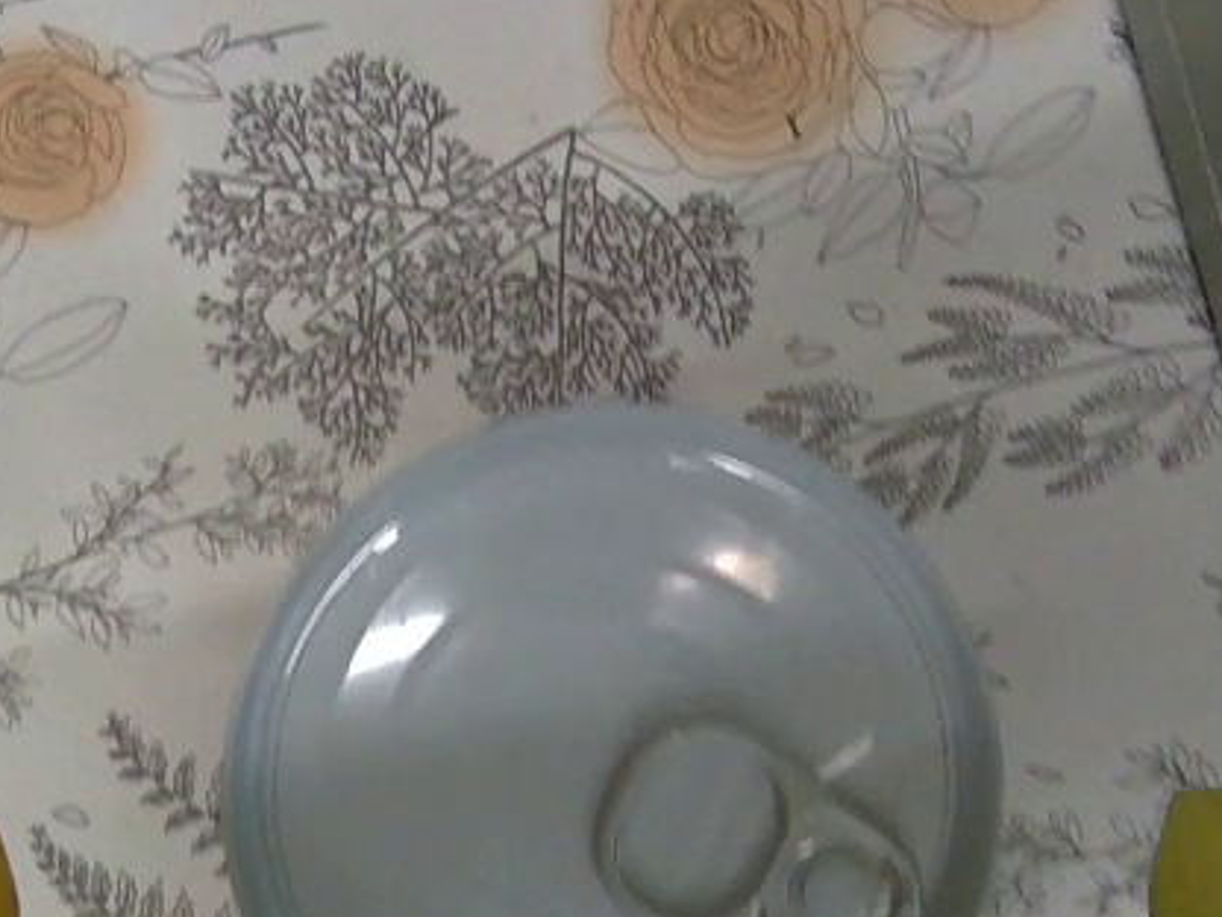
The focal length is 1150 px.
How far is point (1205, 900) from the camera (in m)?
0.087
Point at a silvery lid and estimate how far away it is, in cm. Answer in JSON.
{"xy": [612, 777], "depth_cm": 11.0}
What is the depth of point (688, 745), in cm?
11.0
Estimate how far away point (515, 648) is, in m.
0.109
